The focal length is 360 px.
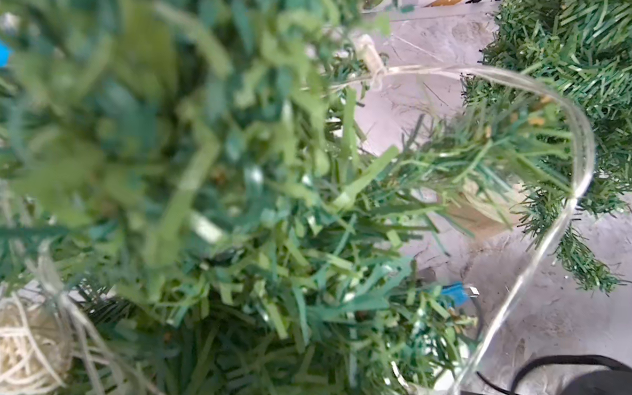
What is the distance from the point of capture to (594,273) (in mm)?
292

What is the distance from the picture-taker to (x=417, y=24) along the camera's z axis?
0.588 metres

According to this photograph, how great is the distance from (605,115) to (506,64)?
0.076 m

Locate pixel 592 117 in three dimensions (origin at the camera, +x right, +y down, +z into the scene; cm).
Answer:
(18.9, -5.2, 28.4)

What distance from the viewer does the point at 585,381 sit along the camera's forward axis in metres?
0.203

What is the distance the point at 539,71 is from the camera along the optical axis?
0.836 feet

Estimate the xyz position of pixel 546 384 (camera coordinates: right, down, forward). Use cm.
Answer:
(23.8, 18.5, 40.9)

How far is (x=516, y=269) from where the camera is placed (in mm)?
454

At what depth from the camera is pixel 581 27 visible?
0.828ft

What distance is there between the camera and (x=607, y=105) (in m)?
0.276

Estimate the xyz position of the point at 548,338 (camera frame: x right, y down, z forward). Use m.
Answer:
(0.250, 0.146, 0.428)

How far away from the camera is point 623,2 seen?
244 millimetres

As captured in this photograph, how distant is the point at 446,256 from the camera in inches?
17.49
